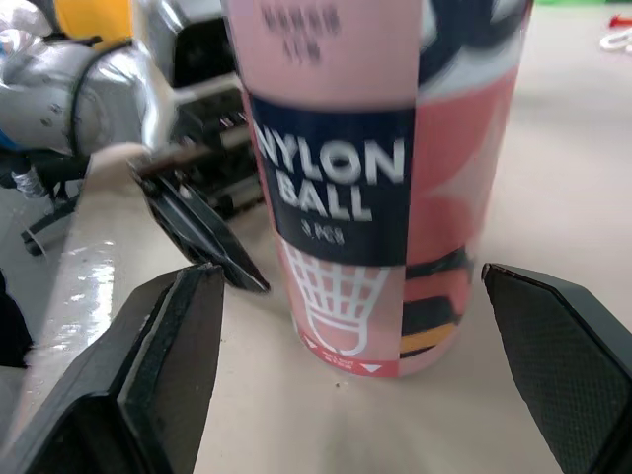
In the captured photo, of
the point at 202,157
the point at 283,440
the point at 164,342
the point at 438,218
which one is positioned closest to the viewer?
the point at 164,342

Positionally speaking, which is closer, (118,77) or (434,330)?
(434,330)

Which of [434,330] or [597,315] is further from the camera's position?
[434,330]

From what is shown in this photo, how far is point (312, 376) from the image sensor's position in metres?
0.130

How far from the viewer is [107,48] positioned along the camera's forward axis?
0.224 meters

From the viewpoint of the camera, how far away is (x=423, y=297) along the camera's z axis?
102 mm

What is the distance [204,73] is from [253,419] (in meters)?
0.138

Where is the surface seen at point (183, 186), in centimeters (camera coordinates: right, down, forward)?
(-6.0, -2.3, 17.0)

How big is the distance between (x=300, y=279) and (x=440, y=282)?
3.7cm

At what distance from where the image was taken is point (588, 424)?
64mm

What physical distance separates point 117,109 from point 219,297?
0.192 meters

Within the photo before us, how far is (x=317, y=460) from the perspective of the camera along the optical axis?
10.9 centimetres

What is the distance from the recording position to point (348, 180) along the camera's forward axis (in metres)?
0.077

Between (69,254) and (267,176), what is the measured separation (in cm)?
16.5

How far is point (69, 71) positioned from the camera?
221 millimetres

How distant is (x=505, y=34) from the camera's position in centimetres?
6.6

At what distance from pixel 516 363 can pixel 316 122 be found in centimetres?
6.9

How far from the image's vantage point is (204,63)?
0.158m

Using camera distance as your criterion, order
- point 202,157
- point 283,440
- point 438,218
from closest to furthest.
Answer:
point 438,218 < point 283,440 < point 202,157

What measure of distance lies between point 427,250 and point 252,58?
56mm

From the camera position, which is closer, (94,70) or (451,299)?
(451,299)

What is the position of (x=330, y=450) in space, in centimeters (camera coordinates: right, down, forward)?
(0.3, 6.2, 11.1)

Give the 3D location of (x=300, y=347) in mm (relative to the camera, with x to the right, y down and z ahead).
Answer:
(-6, 39, 139)
